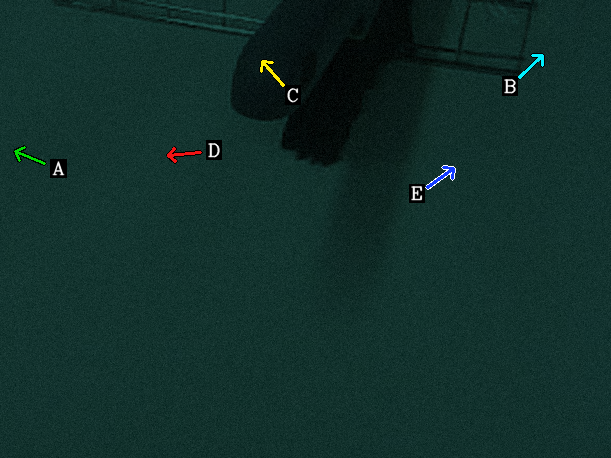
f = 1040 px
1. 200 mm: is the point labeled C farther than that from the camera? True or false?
true
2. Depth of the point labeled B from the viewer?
669 mm
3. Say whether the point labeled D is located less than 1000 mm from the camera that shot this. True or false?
true
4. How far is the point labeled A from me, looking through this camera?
574 mm
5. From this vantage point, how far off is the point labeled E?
586 mm
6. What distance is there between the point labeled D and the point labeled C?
183 mm
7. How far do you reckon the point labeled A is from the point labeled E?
242 mm
